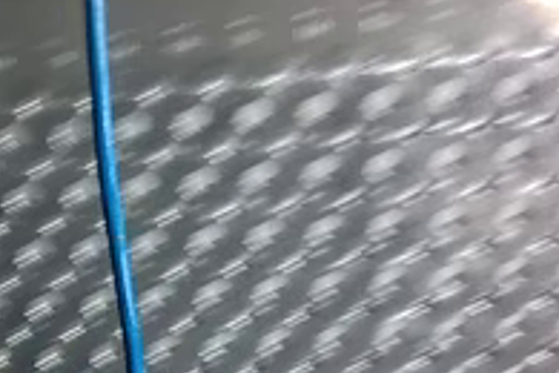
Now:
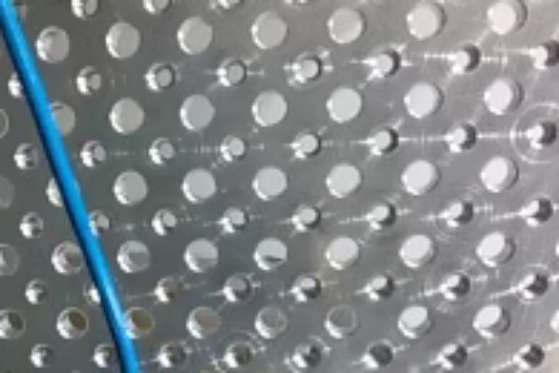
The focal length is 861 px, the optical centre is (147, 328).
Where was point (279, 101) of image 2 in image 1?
out of view
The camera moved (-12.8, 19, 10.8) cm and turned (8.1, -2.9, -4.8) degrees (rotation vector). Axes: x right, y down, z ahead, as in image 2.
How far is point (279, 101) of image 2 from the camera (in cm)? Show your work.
Match in image 1: out of view, so can't triangulate
Depth by eye ≈ 23.6 cm
